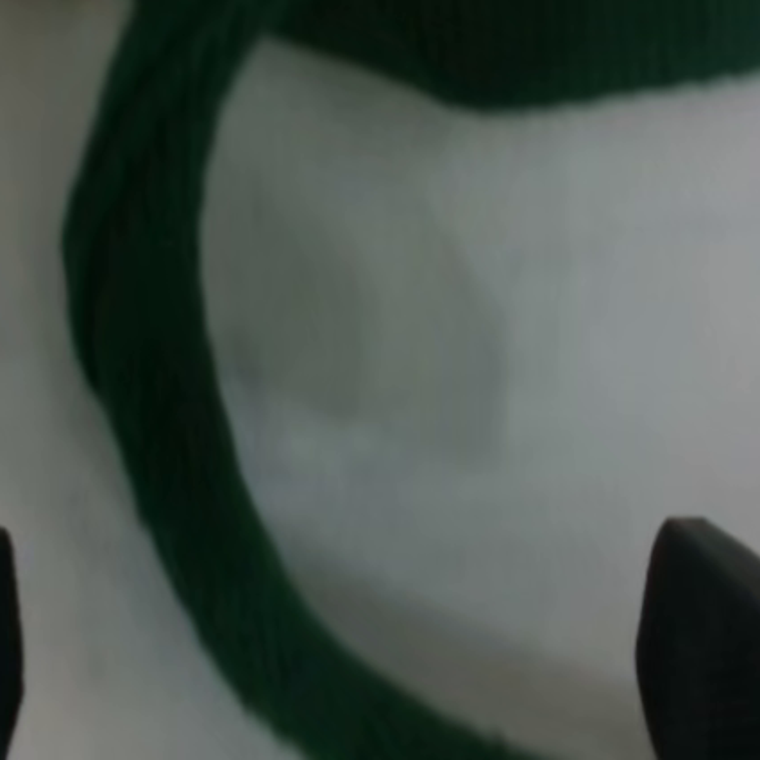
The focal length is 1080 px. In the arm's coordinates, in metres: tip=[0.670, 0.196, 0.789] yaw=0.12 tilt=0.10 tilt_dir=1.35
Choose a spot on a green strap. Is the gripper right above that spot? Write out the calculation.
Green strap: pixel (480, 0)
Where the gripper would land: (306, 397)
Gap right in the picture ≈ 0.025 m
Gap up in the picture ≈ 0.064 m
Picture right, in the arm's axes = (cos(yaw), sin(yaw)) = (cos(0.12), sin(0.12)) = (0.993, 0.120)
Picture up, in the arm's axes = (-sin(yaw), cos(yaw)) = (-0.120, 0.993)
Move = gap right · picture right + gap up · picture up = 0.025 · (0.993, 0.120) + 0.064 · (-0.120, 0.993) = (0.017, 0.067) m
Target = tip + move = (0.670, 0.196) + (0.017, 0.067) = (0.687, 0.263) m
Length of the move = √(0.017² + 0.067²) = 0.069 m
Lined up (within 0.02 m)? 0.069 ≥ 0.02, so no
